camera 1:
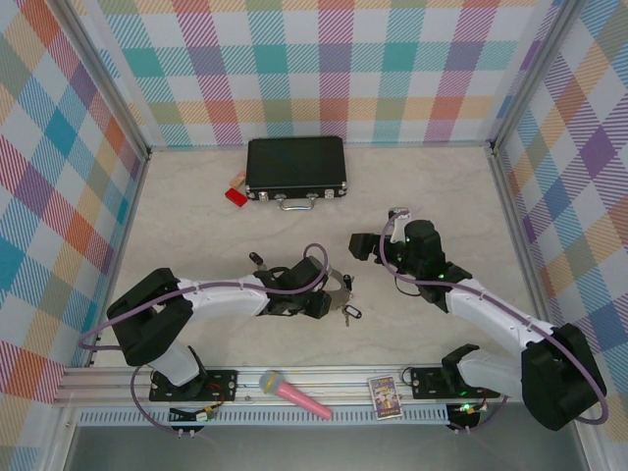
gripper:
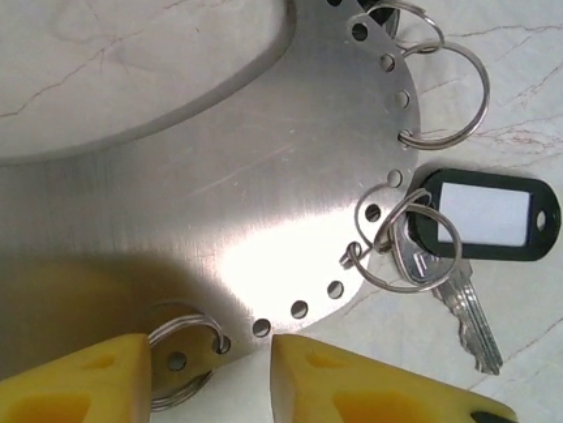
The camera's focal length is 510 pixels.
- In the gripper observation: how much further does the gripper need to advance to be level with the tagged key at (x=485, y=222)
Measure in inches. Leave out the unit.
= 1.6
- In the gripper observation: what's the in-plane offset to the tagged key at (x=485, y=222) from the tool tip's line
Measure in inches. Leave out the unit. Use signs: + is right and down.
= 2.7, -0.2
